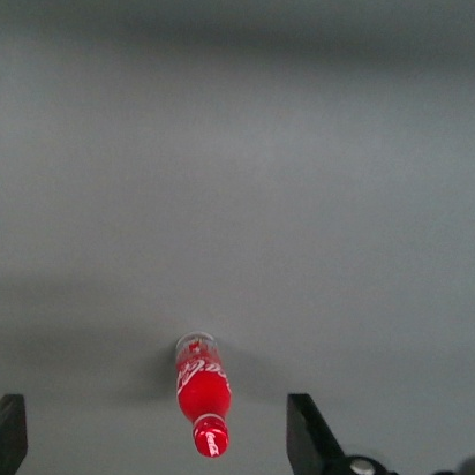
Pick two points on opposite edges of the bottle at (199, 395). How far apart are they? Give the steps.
Real size ~ 4.6 cm
Edges: (179, 402), (229, 387)
Size in the image = sqrt((229 - 179)**2 + (402 - 387)**2) = 52 px
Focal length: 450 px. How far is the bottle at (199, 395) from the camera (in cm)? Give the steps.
Depth = focal length * real size / size in the image = 450 * 4.6 / 52 = 39.8 cm
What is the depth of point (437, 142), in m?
0.497
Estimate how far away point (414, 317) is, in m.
0.528
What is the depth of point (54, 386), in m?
0.521
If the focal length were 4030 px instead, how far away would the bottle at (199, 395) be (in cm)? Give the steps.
Depth = focal length * real size / size in the image = 4030 * 4.6 / 52 = 356.5 cm
